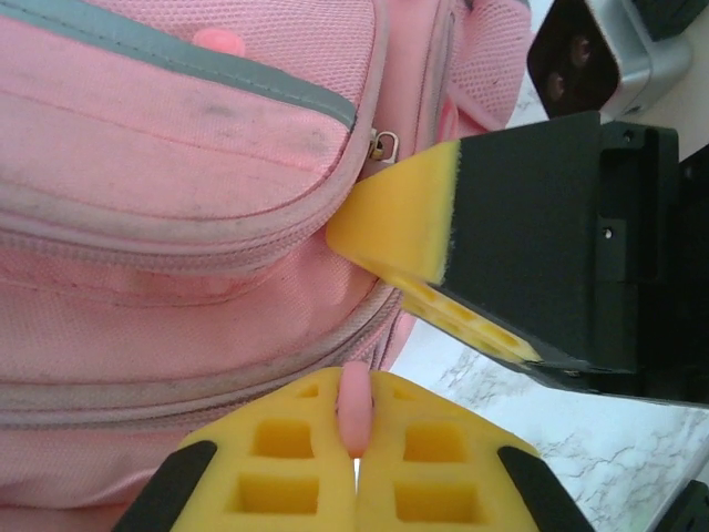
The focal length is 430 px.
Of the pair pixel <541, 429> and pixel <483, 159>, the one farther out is pixel <541, 429>.
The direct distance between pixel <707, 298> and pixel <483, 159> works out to 5.4 cm.
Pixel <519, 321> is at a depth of 8.9 cm.
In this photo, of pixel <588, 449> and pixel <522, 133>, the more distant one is pixel <588, 449>.
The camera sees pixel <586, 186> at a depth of 9.4 cm.
